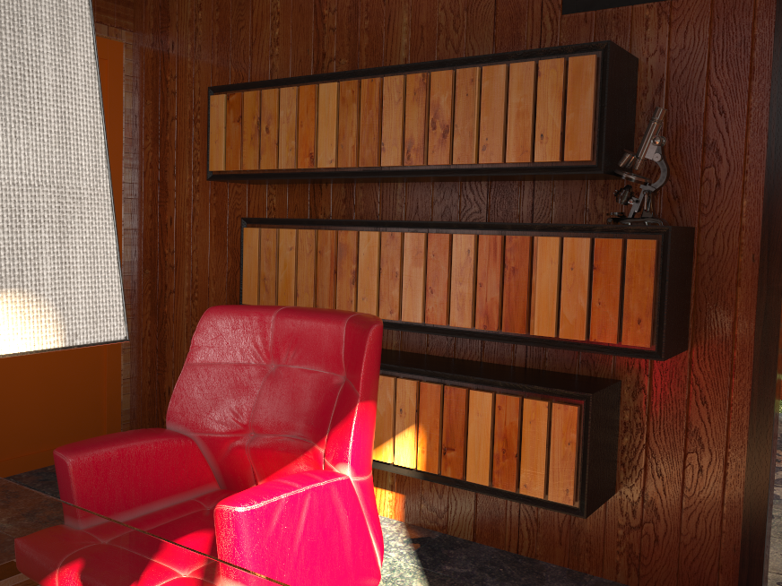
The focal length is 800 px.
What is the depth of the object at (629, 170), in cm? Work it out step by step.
Edges: (657, 107), (643, 224)
Physical size ≈ 35.6 cm
Size in pixels = √((657 − 643)² + (224 − 107)²) = 118 px
Distance from the camera = focal length × physical size / size in pixels = 800 × 35.6 / 118 = 241.4 cm
